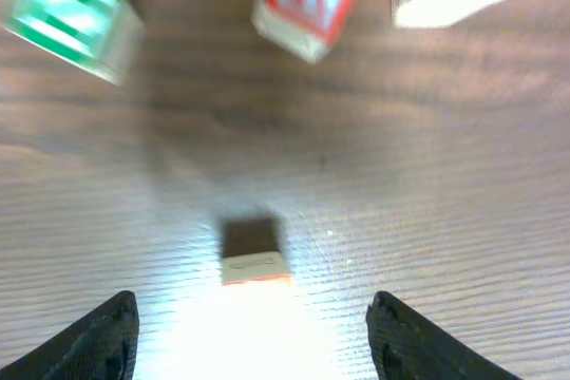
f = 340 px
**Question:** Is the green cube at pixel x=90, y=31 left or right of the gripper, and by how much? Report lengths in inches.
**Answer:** 2.1 in to the left.

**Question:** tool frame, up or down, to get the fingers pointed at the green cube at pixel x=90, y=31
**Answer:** Up.

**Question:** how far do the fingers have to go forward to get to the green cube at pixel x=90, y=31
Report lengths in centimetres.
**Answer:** About 5.8 cm.

